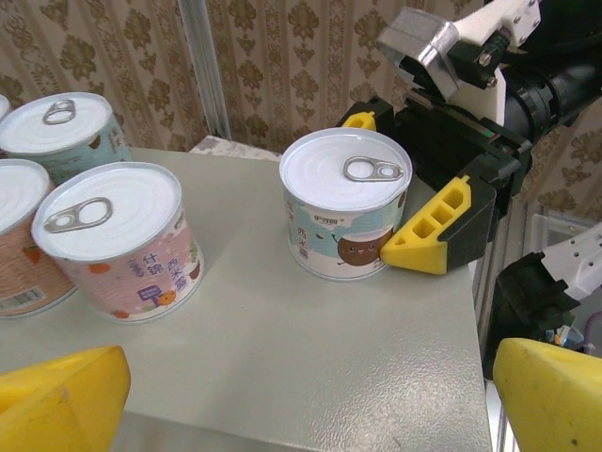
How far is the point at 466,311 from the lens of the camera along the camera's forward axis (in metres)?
0.21

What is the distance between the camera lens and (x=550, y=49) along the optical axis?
220mm

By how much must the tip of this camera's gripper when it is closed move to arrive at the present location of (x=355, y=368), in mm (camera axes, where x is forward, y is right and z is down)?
(98, 25, 40)

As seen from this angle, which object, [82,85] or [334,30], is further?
[334,30]

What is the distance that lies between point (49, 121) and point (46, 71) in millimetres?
438

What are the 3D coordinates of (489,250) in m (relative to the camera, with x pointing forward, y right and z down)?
(0.672, 0.342, 0.045)

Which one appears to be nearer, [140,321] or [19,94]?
[140,321]

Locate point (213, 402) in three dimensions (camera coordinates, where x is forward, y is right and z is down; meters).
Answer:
(0.183, -0.045, 0.088)

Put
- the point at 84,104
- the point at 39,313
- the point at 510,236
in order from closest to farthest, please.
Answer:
the point at 39,313
the point at 84,104
the point at 510,236

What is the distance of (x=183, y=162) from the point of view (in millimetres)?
319

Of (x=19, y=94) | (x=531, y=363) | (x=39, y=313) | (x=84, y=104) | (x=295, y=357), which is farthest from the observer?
(x=19, y=94)

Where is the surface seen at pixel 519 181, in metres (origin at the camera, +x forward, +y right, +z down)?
(0.207, 0.123, -0.026)

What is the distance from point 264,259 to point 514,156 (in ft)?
0.53

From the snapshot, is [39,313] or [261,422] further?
[39,313]

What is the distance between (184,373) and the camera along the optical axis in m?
0.19

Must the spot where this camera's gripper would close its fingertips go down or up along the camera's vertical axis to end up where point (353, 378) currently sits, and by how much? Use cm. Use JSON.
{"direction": "down", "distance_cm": 4.4}

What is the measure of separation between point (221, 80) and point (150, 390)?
2.813 ft

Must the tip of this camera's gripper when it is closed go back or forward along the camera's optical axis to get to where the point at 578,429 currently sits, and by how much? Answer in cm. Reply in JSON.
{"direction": "back", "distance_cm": 2.8}

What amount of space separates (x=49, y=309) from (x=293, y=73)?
71.0 centimetres

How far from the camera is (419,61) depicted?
179mm

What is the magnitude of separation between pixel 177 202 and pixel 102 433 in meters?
0.13

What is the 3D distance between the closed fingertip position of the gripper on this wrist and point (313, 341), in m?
0.11

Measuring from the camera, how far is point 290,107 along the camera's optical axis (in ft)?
2.85

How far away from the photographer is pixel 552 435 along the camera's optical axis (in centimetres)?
7.3

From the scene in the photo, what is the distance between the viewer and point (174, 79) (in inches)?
32.47

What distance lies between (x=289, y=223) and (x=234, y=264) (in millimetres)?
49

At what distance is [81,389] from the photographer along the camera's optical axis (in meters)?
0.08
